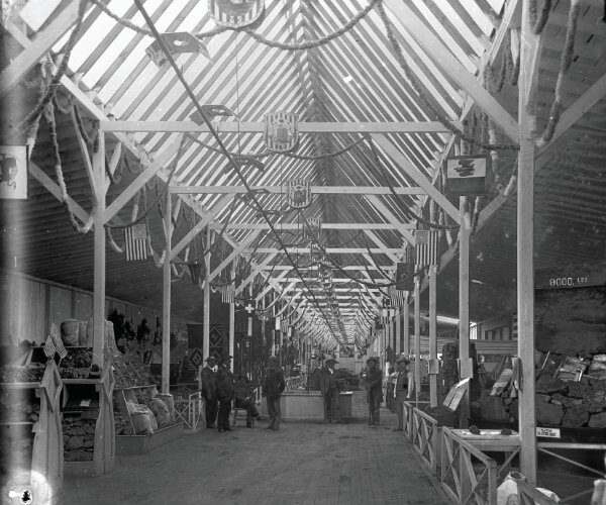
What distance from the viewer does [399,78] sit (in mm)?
13586

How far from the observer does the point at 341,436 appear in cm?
1719

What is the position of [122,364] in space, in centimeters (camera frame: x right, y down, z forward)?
(-340, 211, 1569)

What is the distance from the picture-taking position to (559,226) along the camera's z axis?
16156mm

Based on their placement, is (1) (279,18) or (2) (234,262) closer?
(1) (279,18)

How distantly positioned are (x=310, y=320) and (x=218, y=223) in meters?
38.4

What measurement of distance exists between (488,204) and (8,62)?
776 cm

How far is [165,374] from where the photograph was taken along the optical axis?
17.4m

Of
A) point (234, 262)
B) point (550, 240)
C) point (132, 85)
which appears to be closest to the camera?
point (132, 85)

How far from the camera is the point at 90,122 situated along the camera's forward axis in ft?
41.8

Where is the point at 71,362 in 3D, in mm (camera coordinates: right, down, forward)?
(-3545, 1676, 12703)

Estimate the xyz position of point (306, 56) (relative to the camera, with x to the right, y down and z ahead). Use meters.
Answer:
(0.07, -3.71, 15.70)

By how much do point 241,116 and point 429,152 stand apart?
3.77 metres

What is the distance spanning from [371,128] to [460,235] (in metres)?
2.50

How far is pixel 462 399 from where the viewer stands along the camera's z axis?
469 inches

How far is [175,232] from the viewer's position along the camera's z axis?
2183cm

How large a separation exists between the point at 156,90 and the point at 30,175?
266 cm

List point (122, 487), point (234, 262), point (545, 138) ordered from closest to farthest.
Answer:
point (545, 138), point (122, 487), point (234, 262)

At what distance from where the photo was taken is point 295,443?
15.6 m

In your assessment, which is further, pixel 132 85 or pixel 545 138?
pixel 132 85

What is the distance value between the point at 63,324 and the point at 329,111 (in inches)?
309

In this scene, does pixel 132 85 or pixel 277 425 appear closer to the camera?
pixel 132 85

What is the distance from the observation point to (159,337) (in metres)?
34.2
